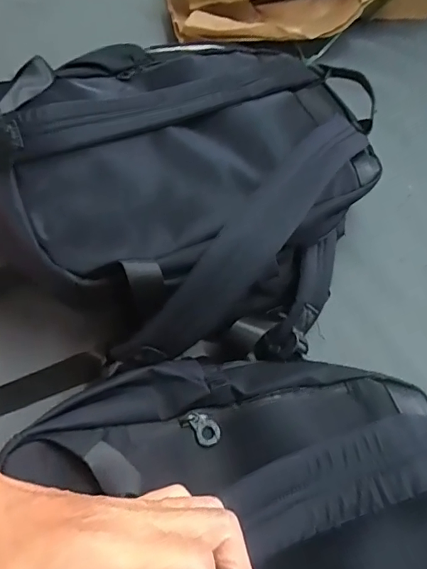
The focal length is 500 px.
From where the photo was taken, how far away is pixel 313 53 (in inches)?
27.37

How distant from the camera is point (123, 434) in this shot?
361 mm

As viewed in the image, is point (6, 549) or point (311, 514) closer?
point (6, 549)

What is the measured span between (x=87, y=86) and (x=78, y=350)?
0.278 m

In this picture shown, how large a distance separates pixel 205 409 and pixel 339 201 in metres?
0.223

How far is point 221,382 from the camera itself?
1.311ft

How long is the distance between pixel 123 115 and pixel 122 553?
371 mm

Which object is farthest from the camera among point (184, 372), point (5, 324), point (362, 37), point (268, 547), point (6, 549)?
point (362, 37)

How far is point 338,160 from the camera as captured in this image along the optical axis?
1.459 ft

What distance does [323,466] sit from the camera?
1.100 feet

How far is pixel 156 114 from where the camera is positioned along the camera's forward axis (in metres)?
0.467

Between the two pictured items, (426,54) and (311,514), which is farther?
(426,54)

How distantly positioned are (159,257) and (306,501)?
0.194 m

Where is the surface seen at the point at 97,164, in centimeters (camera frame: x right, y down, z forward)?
(-10.3, -10.7, 43.2)

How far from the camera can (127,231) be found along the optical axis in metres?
0.389

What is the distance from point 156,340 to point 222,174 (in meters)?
0.154

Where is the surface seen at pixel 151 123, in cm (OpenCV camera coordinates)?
(-6.0, -15.5, 46.5)

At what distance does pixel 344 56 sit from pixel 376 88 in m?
0.076

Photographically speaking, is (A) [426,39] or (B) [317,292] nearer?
(B) [317,292]

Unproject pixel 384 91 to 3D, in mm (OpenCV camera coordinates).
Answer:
(245, -277, 687)

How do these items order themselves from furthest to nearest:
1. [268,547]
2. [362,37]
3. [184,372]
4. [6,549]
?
[362,37], [184,372], [268,547], [6,549]

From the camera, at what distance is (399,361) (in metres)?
0.499

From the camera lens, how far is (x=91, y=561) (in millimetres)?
184
